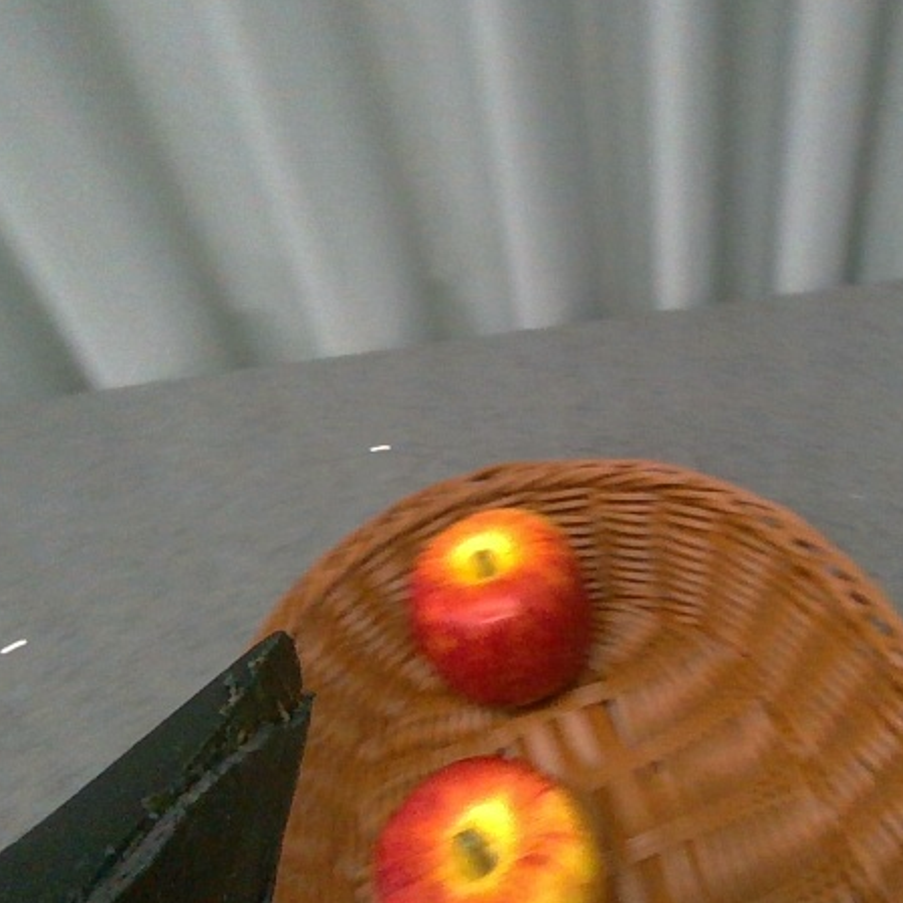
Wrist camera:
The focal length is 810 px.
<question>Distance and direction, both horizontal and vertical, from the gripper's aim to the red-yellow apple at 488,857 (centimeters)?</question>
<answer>left by 2.5 and down by 13.8</answer>
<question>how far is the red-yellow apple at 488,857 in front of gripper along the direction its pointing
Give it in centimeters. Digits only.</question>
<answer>6.4</answer>
